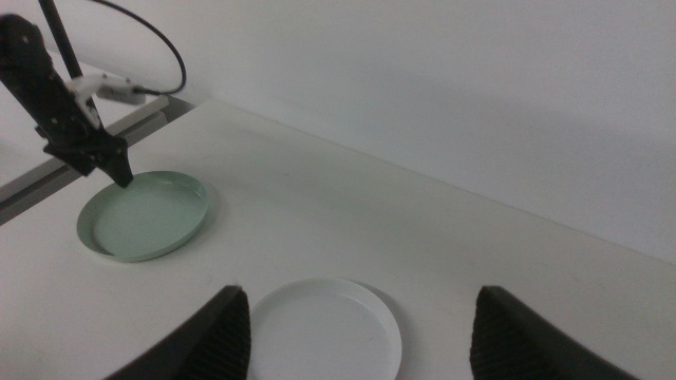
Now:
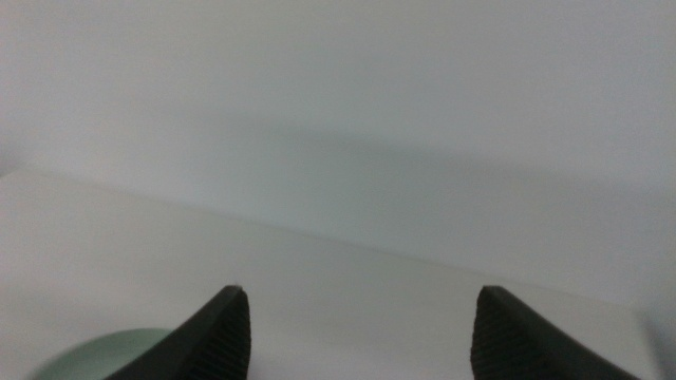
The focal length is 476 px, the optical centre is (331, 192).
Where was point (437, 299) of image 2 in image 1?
[589, 278]
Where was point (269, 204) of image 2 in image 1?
[425, 160]
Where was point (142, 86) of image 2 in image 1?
[314, 43]
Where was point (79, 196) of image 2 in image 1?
[258, 138]
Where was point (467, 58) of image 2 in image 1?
[665, 41]
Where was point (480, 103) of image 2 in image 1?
[672, 90]
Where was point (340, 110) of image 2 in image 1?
[509, 82]
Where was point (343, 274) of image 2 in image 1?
[494, 241]
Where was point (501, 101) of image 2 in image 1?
out of view
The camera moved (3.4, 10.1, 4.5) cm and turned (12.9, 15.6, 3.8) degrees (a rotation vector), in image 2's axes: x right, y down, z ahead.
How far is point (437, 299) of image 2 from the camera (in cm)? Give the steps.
Same point in image 1: (589, 278)
Lens distortion: small
With the camera's turn undone = (589, 278) rotated by (-12.9, -15.6, -3.8) degrees = (458, 367)
Disparity in y = 367 − 299 = 68 px
Pixels from centre = 367 − 192 = 175 px
Depth = (focal length × move down − pixels from centre × move ahead) ÷ disparity = (476 × 10.1 − 175 × 4.5) ÷ 68 = (4807.6 − 787.5) ÷ 68 = 4020.1 ÷ 68 = 59.1 cm
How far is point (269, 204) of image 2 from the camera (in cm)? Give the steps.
Same point in image 1: (425, 160)
Lens distortion: small
With the camera's turn undone = (425, 160) rotated by (-12.9, -15.6, -3.8) degrees = (295, 266)
Disparity in y = 266 − 204 = 62 px
Pixels from centre = 266 − 192 = 74 px
Depth = (focal length × move down − pixels from centre × move ahead) ÷ disparity = (476 × 10.1 − 74 × 4.5) ÷ 62 = (4807.6 − 333) ÷ 62 = 4474.6 ÷ 62 = 72.2 cm
